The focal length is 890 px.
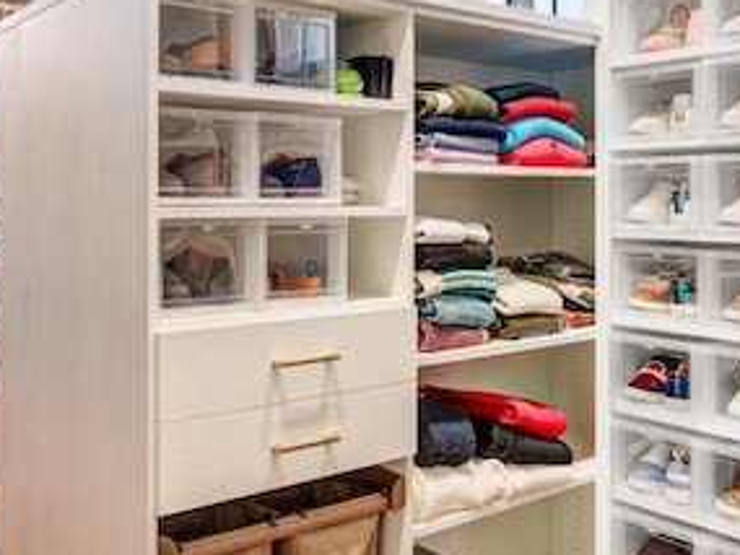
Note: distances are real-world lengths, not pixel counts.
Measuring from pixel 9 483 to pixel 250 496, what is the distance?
2.43 ft

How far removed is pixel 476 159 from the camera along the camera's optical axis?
2.27 metres

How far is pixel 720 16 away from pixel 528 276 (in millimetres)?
838

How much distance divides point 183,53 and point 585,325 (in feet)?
4.64

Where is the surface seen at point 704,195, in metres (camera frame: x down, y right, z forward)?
(-0.21, 0.80, 2.30)

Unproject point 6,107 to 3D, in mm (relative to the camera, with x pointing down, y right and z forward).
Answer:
(-426, -919, 2105)

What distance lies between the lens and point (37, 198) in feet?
6.39

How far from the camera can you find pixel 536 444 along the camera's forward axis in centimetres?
245

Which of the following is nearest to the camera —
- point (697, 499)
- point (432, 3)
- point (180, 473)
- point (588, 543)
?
point (180, 473)

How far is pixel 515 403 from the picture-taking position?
2465 millimetres

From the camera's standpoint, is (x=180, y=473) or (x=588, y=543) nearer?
(x=180, y=473)

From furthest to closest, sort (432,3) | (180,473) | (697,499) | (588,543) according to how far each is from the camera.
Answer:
(588,543)
(697,499)
(432,3)
(180,473)

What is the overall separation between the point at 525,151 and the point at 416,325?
62 cm

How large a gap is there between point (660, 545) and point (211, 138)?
1.62 metres

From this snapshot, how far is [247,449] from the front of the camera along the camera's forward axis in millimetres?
1738

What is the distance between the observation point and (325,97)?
1.82 metres

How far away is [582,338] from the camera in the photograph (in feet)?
8.28

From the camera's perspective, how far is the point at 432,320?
7.07 ft

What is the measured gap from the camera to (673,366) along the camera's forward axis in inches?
96.7

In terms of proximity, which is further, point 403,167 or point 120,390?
point 403,167

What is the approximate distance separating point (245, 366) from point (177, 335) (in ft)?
0.55

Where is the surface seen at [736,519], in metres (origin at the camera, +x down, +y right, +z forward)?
(0.55, 0.84, 2.33)
